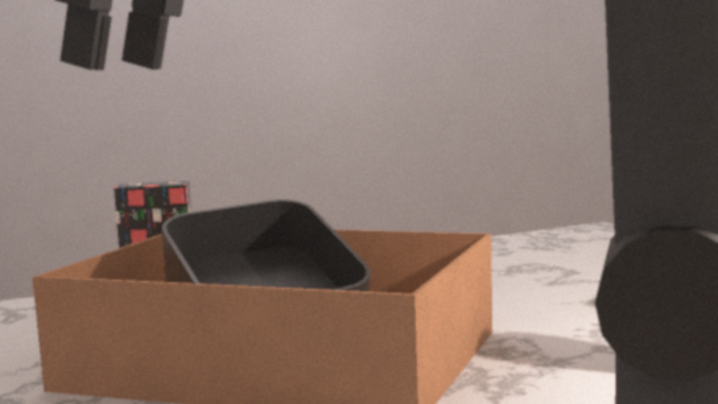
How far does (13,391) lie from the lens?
38.96 inches

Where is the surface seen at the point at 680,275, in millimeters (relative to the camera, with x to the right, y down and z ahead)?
(173, 39, 502)

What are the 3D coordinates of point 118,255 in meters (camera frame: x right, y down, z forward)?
(-0.273, 0.061, 1.094)

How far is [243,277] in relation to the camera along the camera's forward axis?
3.565 feet

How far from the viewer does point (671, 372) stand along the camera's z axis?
1.678ft

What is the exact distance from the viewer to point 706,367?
1.658 feet

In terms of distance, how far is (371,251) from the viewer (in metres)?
1.16

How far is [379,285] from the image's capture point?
1.16 metres

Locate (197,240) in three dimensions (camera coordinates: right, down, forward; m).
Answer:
(-0.186, 0.045, 1.108)

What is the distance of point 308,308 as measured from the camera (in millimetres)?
864

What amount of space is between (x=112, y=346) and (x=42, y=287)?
0.309 ft

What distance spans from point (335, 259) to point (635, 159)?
58.1 centimetres

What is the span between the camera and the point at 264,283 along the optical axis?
1.08 m

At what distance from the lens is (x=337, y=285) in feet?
3.52
